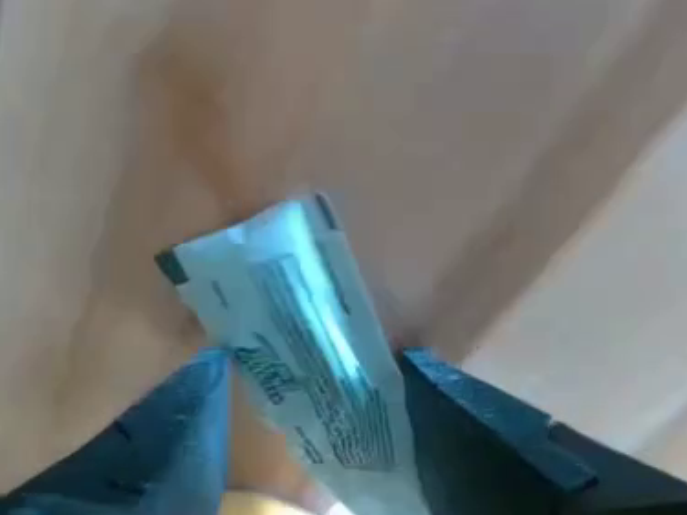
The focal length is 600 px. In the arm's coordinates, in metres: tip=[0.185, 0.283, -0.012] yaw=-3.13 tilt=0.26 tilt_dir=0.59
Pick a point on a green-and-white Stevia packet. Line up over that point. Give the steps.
Green-and-white Stevia packet: pixel (301, 361)
Spot straight below the gripper: (321, 369)
Gap right in the image ≈ -0.002 m
Gap up in the image ≈ 0.009 m
Image right, in the arm's axes = (cos(yaw), sin(yaw)) = (cos(-3.13), sin(-3.13)) = (-1.000, -0.012)
Image up, in the arm's axes = (-sin(yaw), cos(yaw)) = (0.012, -1.000)
Move = gap right · image right + gap up · image up = -0.002 · (-1.000, -0.012) + 0.009 · (0.012, -1.000) = (0.002, -0.009) m
Goal = tip + move = (0.185, 0.283) + (0.002, -0.009) = (0.187, 0.274) m
Length of the move = √(0.002² + (-0.009)²) = 0.009 m
Lined up before moving (within 0.02 m)? 0.009 < 0.02, so yes
